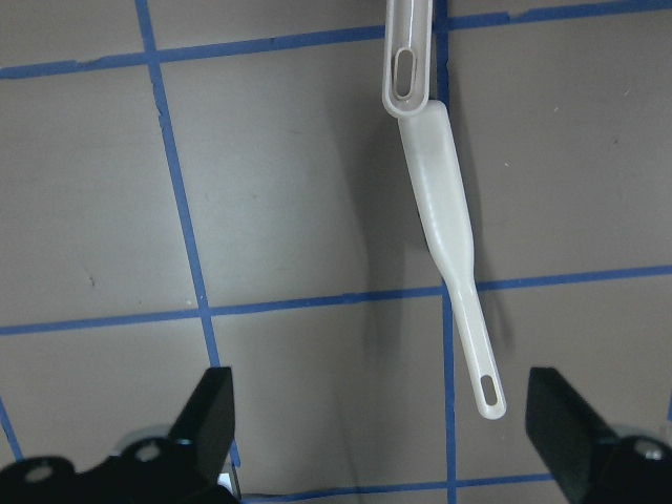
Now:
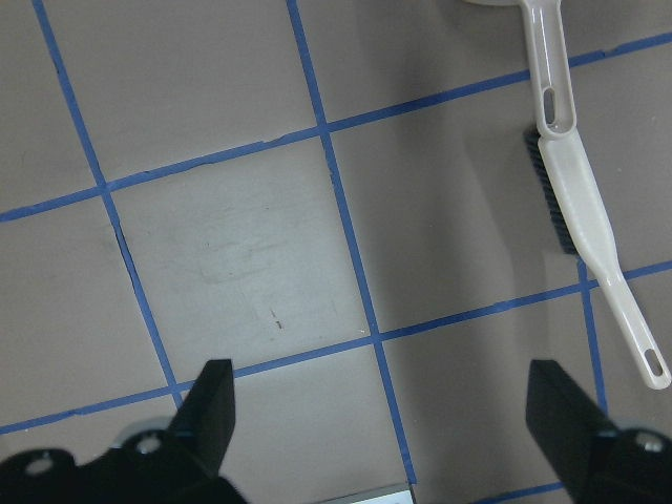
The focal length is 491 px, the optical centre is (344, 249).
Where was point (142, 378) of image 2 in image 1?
out of view
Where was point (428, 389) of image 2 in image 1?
[261, 374]
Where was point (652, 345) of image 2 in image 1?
[493, 371]
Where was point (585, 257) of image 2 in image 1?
[437, 260]
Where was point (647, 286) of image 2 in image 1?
[515, 300]
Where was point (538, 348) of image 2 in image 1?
[387, 351]
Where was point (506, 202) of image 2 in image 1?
[368, 181]
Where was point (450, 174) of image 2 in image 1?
[305, 138]
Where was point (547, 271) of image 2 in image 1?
[407, 267]
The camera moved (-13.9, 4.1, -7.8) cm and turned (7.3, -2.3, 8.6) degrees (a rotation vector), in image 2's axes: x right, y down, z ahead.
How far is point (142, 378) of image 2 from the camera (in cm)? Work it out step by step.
Match in image 1: out of view, so can't triangulate
Depth by eye ~ 55.7 cm
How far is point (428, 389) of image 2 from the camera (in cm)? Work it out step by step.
Match in image 1: (261, 374)
Lens distortion: small
With the camera's turn undone = (261, 374) rotated by (-7.3, 2.3, -8.6) degrees = (303, 452)
Disparity in x = 303 - 428 = -125 px
Pixels from centre = 303 - 344 = -41 px
Depth = (focal length * move right - pixels from centre * move ahead) / disparity = (491 * (-13.9) - (-41) * (-7.8)) / (-125) = (-6824.9 - 319.8) / (-125) = -7144.7 / (-125) = 57.2 cm
